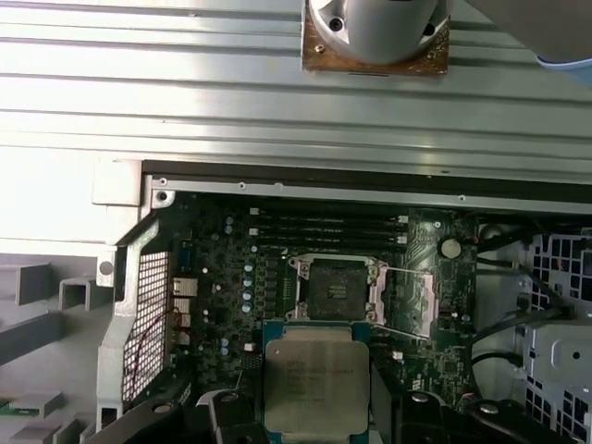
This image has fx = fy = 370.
Which of the cpu at x=314, y=381 or the point at x=115, y=200 is the shorter distance from the camera? Answer in a sentence.
Weighing the cpu at x=314, y=381 against the point at x=115, y=200 for camera distance, the nearer is the cpu at x=314, y=381.
Which of the point at x=248, y=367 or the point at x=484, y=67 is the shorter distance from the camera? Answer in a sentence.
Weighing the point at x=248, y=367 against the point at x=484, y=67 for camera distance, the nearer is the point at x=248, y=367.
Which of the point at x=136, y=34 or the point at x=563, y=342 is the shorter distance from the camera? Answer in a sentence.
Weighing the point at x=136, y=34 against the point at x=563, y=342 for camera distance, the nearer is the point at x=563, y=342.
depth from camera for the point at x=547, y=336
Report lengths in cm. Round it. Answer in a sentence.
The camera depth at the point at x=547, y=336 is 29cm.
So how far away from us is the point at x=558, y=376 in this picture, in cm? Round it. Answer in a sentence.
From where the picture was taken, the point at x=558, y=376 is about 29cm away.
What is the true 3D distance from the point at x=563, y=342 to the point at x=484, y=67, in cm? Round it. Answer in a sentence.
The estimated distance from the point at x=484, y=67 to the point at x=563, y=342 is 29cm.
What is the true 3D distance from the point at x=248, y=367 to the cpu at x=314, y=381, in cm? Round it. Answer in a sentence.
The Euclidean distance from the point at x=248, y=367 to the cpu at x=314, y=381 measures 3cm.
